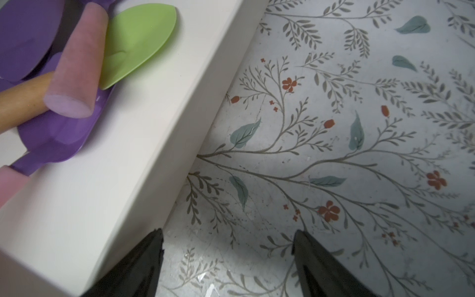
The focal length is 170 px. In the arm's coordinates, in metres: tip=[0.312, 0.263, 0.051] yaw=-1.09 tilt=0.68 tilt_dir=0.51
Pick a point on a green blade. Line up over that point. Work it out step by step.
Green blade: at (138, 39)
Going straight down, the gripper lands at: (232, 224)
Gap right in the picture: about -0.073 m
Gap up in the picture: about 0.132 m
Picture right, in the arm's axes = (cos(yaw), sin(yaw)) = (cos(-1.09), sin(-1.09)) = (0.462, -0.887)
Picture up, in the arm's axes = (-sin(yaw), cos(yaw)) = (0.887, 0.462)
Move = gap right * picture right + gap up * picture up = -0.073 * (0.462, -0.887) + 0.132 * (0.887, 0.462) = (0.083, 0.126) m
Goal = tip + move = (0.312, 0.263) + (0.083, 0.126) = (0.395, 0.389) m
Distance to move = sqrt(0.083^2 + 0.126^2) = 0.151 m
Lined up before moving (within 0.02 m)? 0.151 >= 0.02, so no
